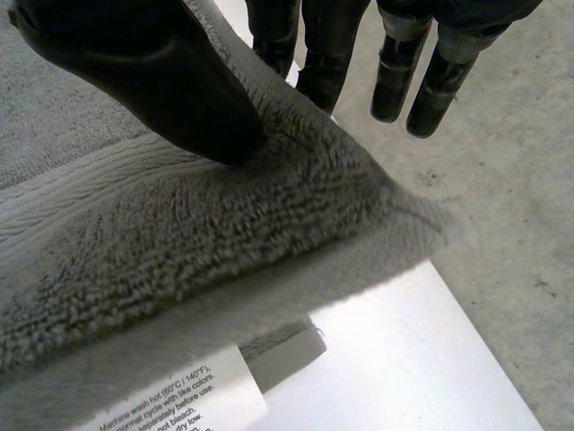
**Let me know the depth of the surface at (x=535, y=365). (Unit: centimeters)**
47.1 centimeters.

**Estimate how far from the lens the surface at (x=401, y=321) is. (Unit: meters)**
0.440 meters.

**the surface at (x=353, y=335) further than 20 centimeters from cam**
Yes.

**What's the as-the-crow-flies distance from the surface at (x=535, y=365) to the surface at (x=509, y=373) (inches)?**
1.4 inches.

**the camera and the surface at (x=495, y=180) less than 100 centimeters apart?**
Yes.

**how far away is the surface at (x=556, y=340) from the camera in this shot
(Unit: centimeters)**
45.6 centimeters.

